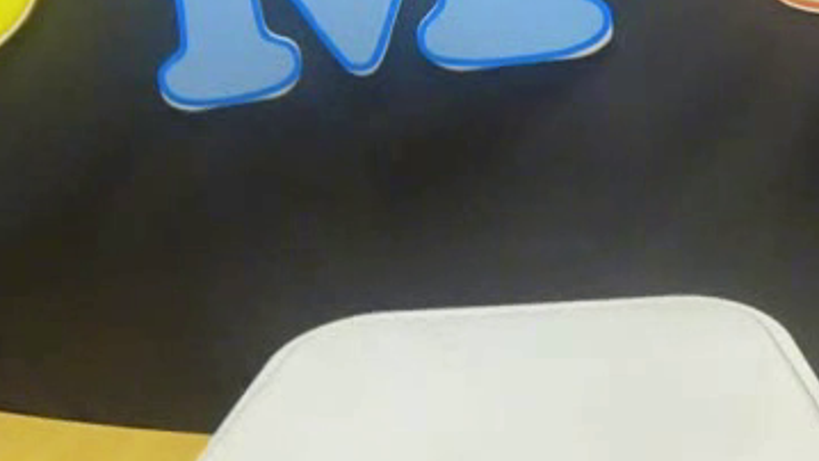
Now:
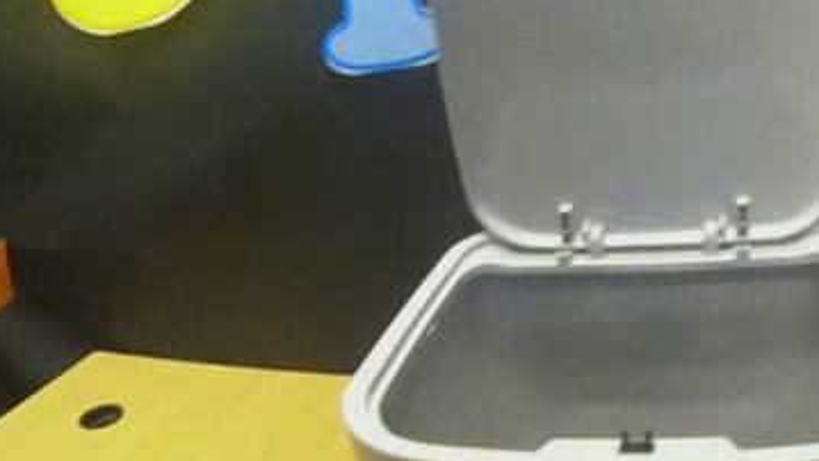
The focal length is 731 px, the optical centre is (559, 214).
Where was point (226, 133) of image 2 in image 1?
[64, 175]
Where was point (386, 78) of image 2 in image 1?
[229, 113]
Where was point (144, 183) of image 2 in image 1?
out of view
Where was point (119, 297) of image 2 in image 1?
out of view
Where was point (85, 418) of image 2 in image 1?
out of view
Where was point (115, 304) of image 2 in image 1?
out of view
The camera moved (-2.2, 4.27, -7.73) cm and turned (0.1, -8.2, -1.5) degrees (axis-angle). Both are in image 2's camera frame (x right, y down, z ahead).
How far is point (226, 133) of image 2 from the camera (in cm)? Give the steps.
In image 1: (64, 175)
Lens distortion: too large to triangulate
Estimated depth ≈ 65.9 cm
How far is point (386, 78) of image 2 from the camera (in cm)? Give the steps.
In image 1: (229, 113)
Lens distortion: too large to triangulate
Estimated depth ≈ 62.3 cm
